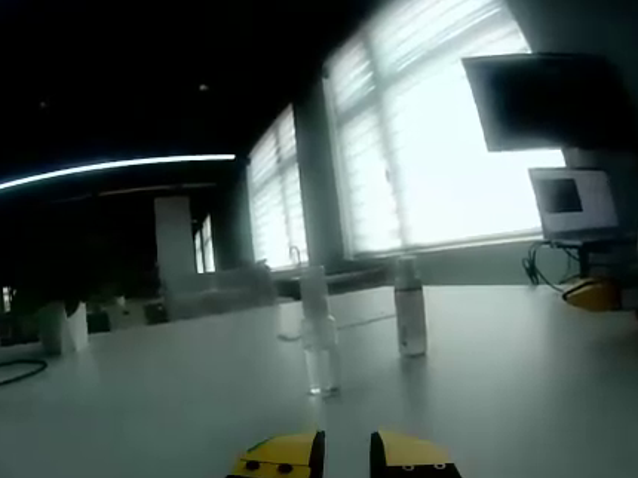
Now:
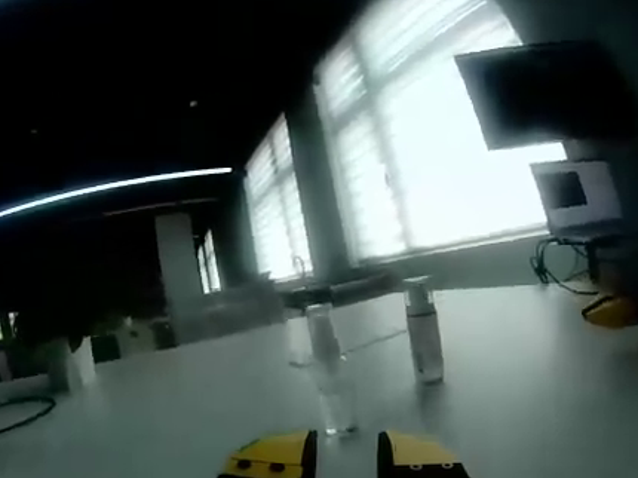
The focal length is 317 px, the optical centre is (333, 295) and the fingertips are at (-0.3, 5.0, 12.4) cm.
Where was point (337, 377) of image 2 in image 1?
[324, 336]
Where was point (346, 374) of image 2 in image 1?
[332, 338]
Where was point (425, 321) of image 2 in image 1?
[411, 296]
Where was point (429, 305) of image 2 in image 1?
[416, 281]
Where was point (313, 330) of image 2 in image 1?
[304, 292]
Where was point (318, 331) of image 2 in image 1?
[308, 290]
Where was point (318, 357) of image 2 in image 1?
[306, 315]
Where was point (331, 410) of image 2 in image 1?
[316, 368]
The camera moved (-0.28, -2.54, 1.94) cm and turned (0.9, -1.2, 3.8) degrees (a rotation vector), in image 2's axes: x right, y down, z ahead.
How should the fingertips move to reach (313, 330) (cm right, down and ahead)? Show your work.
Match in image 1: (304, 292)
Lens distortion: small
Without the rotation = (304, 292) rotated by (-0.9, 1.2, -3.8) degrees = (311, 299)
Shift in y = 299 − 330 = -31 px
Pixels from centre = 299 − 295 = 4 px
Depth = (focal length × move down − pixels from centre × move ahead) / shift = (317 × (-2.54) − 4 × 1.94) / (-31) = (-805.18 − 7.76) / (-31) = -812.94 / (-31) = 26.2 cm
Right of the camera = (x − centre x) × depth / focal length = (313 − 333) × 26.2 / 317 = -1.7 cm
Down from the camera = (y − centre y) × depth / focal length = (330 − 295) × 26.2 / 317 = 2.9 cm
Offset = (right, down, depth) − fingertips = (-1.7, 2.9, 26.2) − (-0.3, 5.0, 12.4) = (-1.4, -2.1, 13.8) cm
Between the fingers? no
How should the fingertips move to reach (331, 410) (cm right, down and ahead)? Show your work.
Match in image 1: (316, 368)
Lens distortion: too large to triangulate
Depth by eye ≈ 26.6 cm
Right of the camera ≈ -0.2 cm
Down from the camera ≈ 10.1 cm
Offset = (right, down, depth) − fingertips = (-0.2, 10.1, 26.6) − (-0.3, 5.0, 12.4) = (0.1, 5.1, 14.2) cm
Between the fingers? no
